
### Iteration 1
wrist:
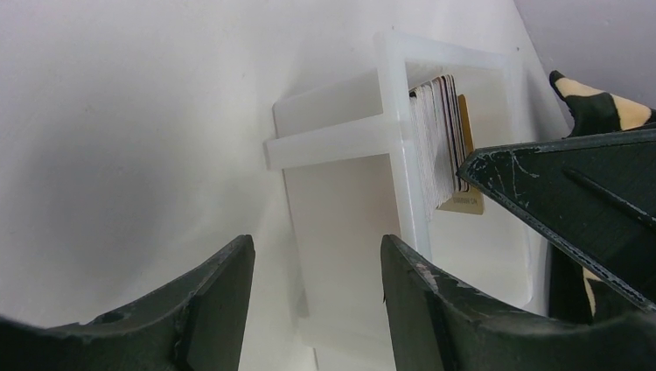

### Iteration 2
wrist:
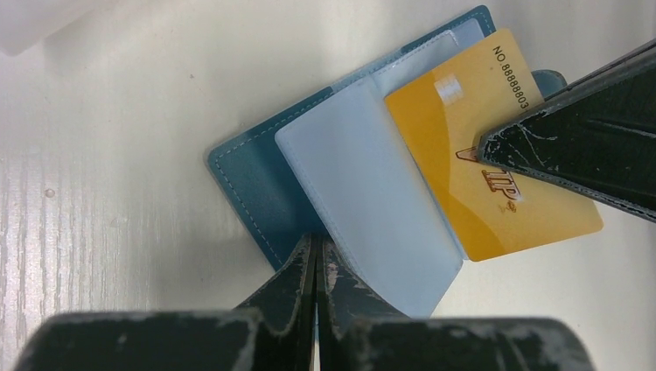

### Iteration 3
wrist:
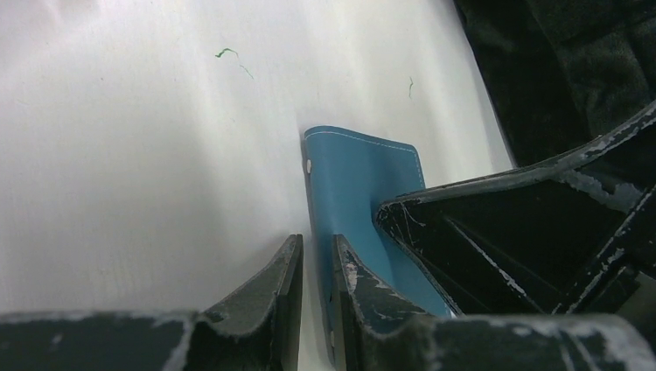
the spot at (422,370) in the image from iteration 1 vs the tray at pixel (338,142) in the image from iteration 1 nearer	The spot at (422,370) in the image from iteration 1.
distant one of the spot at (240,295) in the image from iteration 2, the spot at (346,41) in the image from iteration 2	The spot at (346,41) in the image from iteration 2.
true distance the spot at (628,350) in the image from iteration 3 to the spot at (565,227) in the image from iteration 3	0.088 m.
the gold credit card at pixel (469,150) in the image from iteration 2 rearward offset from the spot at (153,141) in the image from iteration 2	0.022 m.
